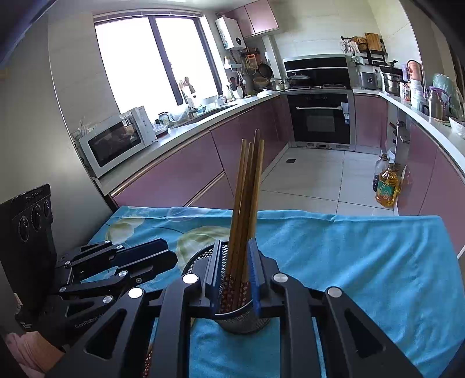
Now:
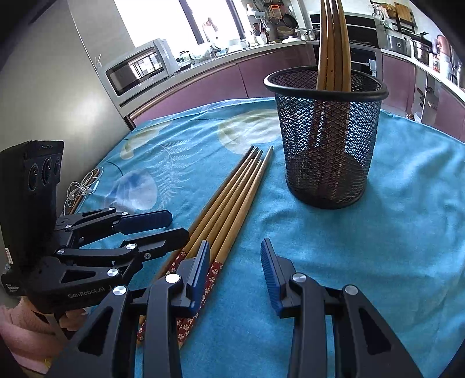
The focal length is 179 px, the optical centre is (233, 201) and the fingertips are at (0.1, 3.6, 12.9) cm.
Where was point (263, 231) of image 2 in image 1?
[197, 344]
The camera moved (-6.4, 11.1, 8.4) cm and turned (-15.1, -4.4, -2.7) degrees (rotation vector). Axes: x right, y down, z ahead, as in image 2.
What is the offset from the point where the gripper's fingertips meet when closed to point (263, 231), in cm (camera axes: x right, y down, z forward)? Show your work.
In image 1: (197, 344)
Lens distortion: too large to triangulate
Depth: about 14.1 cm
Right of the camera = (x - centre x) * depth / focal length = (263 - 233) * 14.1 / 179 = 2.4 cm
Down from the camera = (y - centre y) * depth / focal length = (231 - 201) * 14.1 / 179 = 2.4 cm
Offset = (right, down, depth) - fingertips = (2.4, 2.4, 14.1) - (0.1, 3.6, 12.9) = (2.3, -1.2, 1.2) cm
Would the fingertips close on that exact spot? maybe
